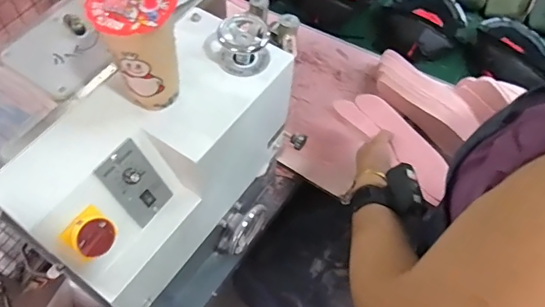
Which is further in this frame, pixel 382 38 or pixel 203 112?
pixel 382 38

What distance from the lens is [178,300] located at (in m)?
0.693

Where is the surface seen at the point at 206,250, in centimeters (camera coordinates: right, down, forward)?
(-11.8, 17.2, 73.4)

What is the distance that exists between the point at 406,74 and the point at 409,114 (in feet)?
0.256

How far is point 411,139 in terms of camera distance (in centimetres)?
74.9

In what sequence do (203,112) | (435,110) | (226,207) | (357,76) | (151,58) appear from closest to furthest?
(151,58)
(203,112)
(226,207)
(435,110)
(357,76)

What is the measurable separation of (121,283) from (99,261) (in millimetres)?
37

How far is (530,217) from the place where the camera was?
296 mm

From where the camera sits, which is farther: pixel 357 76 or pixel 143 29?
pixel 357 76

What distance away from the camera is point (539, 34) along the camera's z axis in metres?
1.085

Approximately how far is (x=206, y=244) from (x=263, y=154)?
0.194 metres

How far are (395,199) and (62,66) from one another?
47.7 cm

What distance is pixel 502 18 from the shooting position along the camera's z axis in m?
1.105

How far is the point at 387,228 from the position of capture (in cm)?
52.6

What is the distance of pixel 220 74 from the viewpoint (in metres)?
0.553

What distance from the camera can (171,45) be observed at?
0.462 meters

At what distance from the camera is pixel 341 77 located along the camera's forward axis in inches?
36.95

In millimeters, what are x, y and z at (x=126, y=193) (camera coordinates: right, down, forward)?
(-178, 49, 503)

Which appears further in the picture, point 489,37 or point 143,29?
point 489,37

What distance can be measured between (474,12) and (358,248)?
0.853 meters

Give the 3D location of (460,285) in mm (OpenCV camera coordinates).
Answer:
(143, 102, 336)

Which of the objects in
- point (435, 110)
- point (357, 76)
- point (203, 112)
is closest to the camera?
point (203, 112)

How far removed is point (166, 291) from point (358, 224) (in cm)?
34.7
